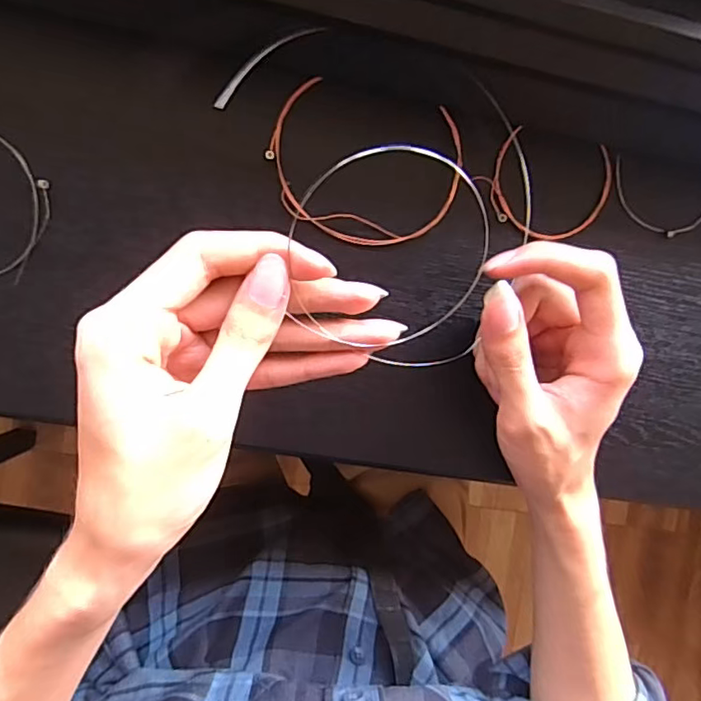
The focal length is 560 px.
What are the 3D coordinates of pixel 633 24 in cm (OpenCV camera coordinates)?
(11.5, -13.2, 22.5)

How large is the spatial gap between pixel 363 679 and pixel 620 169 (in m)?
0.36

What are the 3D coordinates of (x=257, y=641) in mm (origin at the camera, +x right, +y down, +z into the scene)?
(-65, 203, 388)

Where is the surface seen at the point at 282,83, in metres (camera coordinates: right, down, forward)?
(-0.033, -0.130, 0.271)

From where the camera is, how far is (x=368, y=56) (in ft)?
0.89

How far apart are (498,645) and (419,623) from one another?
0.08m

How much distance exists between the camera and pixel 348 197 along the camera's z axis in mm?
285

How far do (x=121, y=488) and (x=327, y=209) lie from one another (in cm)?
16.8

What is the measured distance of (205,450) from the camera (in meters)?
0.19

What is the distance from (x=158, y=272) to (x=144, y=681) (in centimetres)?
26.4

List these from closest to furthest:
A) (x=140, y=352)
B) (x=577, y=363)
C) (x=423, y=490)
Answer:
(x=140, y=352)
(x=577, y=363)
(x=423, y=490)

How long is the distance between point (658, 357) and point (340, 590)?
271 millimetres

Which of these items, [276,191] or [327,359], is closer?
[327,359]

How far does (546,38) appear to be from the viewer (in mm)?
231

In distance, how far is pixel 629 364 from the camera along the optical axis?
0.24 metres

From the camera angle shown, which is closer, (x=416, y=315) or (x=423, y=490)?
(x=416, y=315)

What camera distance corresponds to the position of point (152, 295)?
19.0 centimetres

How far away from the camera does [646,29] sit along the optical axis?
22.8 cm

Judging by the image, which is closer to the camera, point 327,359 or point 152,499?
point 152,499

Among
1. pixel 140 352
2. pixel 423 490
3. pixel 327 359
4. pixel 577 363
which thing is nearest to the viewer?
pixel 140 352

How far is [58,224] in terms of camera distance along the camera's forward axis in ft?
0.89

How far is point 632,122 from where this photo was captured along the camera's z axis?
292mm

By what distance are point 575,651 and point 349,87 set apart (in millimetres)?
327
